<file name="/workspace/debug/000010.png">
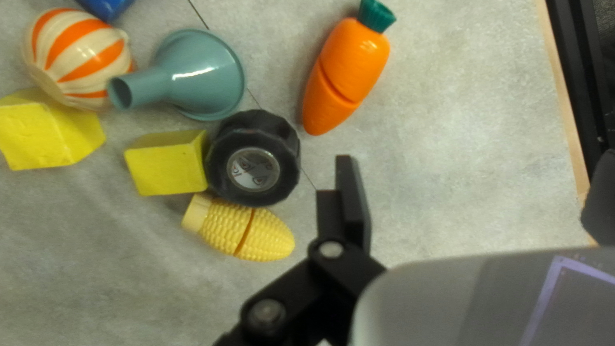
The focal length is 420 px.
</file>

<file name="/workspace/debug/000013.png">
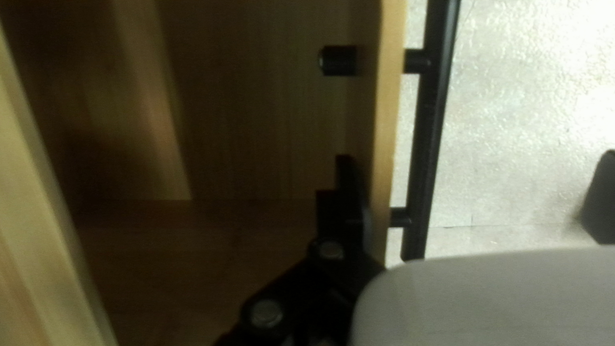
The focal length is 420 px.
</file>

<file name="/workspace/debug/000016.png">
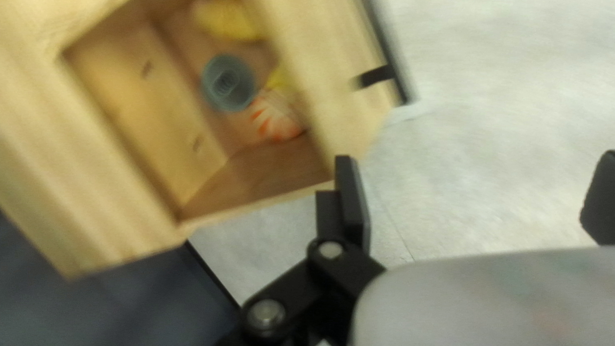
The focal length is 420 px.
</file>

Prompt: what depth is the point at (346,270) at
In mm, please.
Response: 100 mm

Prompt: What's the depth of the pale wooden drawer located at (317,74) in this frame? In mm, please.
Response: 233 mm

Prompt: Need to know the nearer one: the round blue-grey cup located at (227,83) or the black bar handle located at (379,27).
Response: The black bar handle

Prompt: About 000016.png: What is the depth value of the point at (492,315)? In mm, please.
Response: 70 mm

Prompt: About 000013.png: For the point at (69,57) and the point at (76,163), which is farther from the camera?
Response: The point at (76,163)

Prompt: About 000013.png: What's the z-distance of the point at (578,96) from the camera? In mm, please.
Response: 250 mm

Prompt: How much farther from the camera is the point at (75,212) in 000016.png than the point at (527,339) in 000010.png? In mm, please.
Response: 295 mm

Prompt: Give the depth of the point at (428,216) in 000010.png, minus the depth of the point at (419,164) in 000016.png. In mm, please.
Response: -90 mm

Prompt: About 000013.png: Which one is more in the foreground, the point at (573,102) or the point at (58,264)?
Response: The point at (58,264)

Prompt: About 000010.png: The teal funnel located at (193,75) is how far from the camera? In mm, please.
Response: 220 mm

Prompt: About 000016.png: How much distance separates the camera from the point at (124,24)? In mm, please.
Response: 317 mm

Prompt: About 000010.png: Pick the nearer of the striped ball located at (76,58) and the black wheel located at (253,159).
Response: The striped ball

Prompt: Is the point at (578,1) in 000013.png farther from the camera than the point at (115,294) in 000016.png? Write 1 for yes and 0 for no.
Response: 0

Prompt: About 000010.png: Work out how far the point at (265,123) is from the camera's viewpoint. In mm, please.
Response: 245 mm

